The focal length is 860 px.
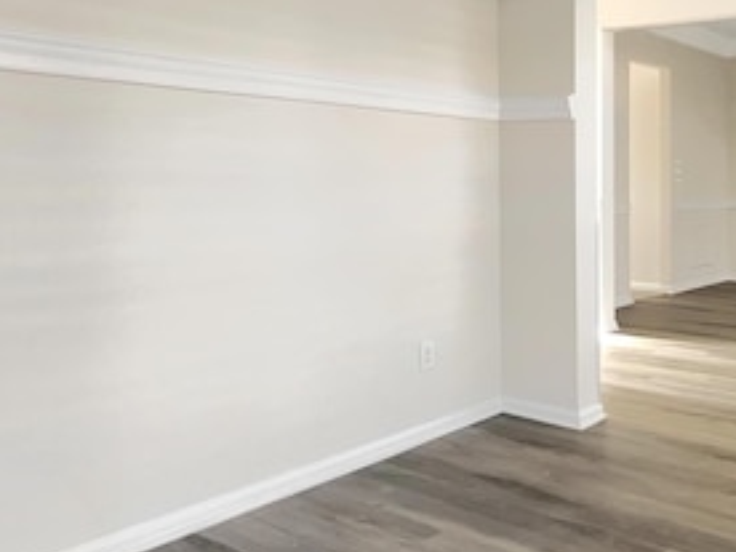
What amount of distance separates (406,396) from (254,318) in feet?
2.77

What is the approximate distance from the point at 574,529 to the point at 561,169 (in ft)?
5.68

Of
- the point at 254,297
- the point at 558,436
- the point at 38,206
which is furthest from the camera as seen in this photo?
the point at 558,436

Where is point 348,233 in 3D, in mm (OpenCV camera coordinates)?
(-58, -156, 3386)

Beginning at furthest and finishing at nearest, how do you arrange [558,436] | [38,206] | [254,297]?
1. [558,436]
2. [254,297]
3. [38,206]

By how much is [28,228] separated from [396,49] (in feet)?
5.26

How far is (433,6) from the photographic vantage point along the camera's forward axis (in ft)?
12.1

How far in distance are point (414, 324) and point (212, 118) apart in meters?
1.20

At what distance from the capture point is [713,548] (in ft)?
7.97

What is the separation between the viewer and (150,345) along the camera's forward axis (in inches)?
111

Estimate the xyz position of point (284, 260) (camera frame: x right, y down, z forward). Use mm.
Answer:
(-275, -49, 3179)

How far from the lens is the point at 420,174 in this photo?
12.0 ft

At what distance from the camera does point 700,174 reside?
28.8 ft

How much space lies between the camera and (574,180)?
3754 mm

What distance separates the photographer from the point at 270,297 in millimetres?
3147

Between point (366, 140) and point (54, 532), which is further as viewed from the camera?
point (366, 140)

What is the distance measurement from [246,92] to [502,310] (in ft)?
5.35

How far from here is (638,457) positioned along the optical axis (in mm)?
3334

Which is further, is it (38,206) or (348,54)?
(348,54)

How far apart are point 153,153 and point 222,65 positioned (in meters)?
0.38

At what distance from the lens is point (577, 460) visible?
3349 millimetres

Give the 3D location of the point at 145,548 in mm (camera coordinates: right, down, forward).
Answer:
(-668, 848, 2796)
